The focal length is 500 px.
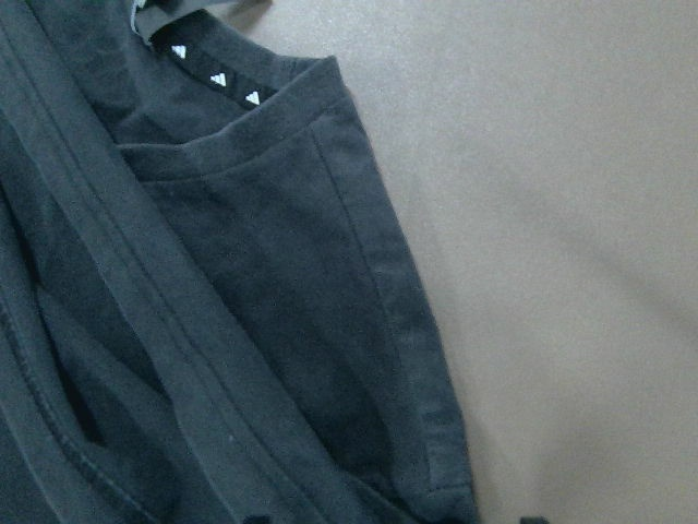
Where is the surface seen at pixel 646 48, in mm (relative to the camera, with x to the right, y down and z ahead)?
(97, -69, 164)

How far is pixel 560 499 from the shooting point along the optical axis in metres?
0.148

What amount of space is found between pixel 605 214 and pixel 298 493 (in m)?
0.128

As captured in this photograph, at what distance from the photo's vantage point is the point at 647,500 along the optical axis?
0.469ft

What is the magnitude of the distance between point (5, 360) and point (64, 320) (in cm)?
2.3

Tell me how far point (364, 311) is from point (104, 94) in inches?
5.78

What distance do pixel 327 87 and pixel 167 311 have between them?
0.315 feet

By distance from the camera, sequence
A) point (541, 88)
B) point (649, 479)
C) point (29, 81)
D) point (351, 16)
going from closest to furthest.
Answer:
point (649, 479) < point (541, 88) < point (351, 16) < point (29, 81)

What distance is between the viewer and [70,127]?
8.01 inches

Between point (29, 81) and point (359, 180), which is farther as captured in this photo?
point (29, 81)

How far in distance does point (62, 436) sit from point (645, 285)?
19.4 centimetres

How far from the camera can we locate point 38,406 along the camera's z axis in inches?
6.80

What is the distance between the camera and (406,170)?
0.581 feet

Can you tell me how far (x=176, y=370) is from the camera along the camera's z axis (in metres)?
0.170

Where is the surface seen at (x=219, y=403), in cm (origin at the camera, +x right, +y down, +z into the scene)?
(-4.2, 4.6, 16.3)

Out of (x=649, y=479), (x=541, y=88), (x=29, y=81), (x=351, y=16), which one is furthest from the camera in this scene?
(x=29, y=81)

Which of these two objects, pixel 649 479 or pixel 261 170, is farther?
pixel 261 170

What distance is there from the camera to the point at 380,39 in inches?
7.40

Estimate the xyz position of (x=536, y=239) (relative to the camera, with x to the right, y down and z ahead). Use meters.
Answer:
(0.060, -0.007, 0.163)

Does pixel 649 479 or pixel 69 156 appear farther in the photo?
pixel 69 156

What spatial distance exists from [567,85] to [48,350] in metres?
0.203

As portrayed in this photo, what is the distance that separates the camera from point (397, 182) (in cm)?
17.7

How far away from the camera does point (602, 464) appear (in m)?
0.147
